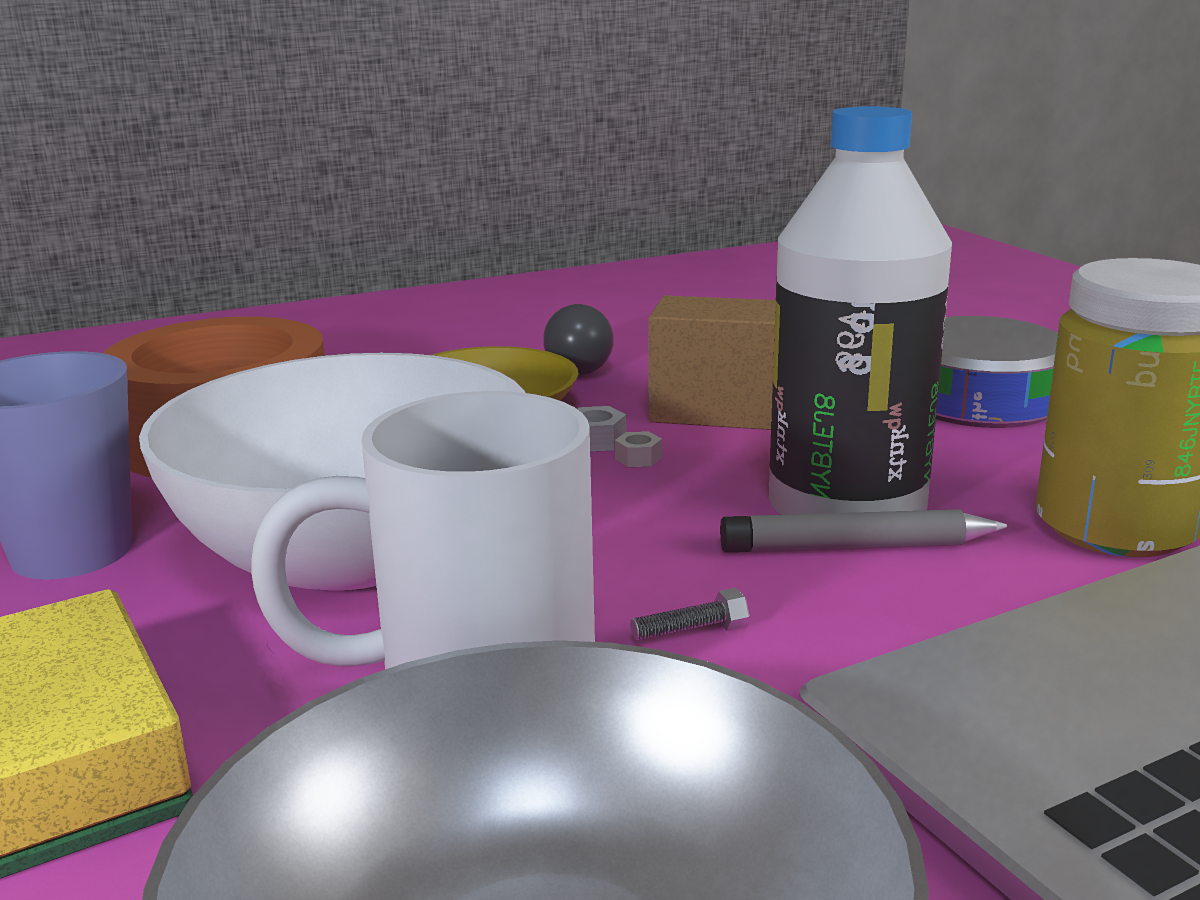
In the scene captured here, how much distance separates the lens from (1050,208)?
1.879 metres

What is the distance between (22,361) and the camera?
0.499m

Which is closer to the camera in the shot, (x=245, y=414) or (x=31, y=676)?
(x=31, y=676)

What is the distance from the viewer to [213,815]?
0.949 feet

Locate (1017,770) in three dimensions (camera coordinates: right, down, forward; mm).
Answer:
(117, 90, 342)

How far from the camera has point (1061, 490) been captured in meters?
0.485

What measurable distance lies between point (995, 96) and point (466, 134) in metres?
1.106

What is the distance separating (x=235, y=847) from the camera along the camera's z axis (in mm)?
291

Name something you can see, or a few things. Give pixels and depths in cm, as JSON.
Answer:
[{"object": "bolt", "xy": [695, 616], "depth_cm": 43.0}, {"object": "bottle", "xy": [858, 329], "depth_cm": 47.1}]

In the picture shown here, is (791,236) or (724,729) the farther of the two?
(791,236)

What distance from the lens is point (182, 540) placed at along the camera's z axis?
20.14 inches

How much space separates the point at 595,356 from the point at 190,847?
43.2 cm

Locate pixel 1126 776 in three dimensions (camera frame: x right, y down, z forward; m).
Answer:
(0.145, 0.090, 0.337)

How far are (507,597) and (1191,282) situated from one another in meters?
0.287

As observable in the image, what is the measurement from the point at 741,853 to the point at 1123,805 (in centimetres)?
10.5

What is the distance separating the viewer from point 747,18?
98.8cm

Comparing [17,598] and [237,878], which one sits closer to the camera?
[237,878]

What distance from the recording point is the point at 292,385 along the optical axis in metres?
0.535
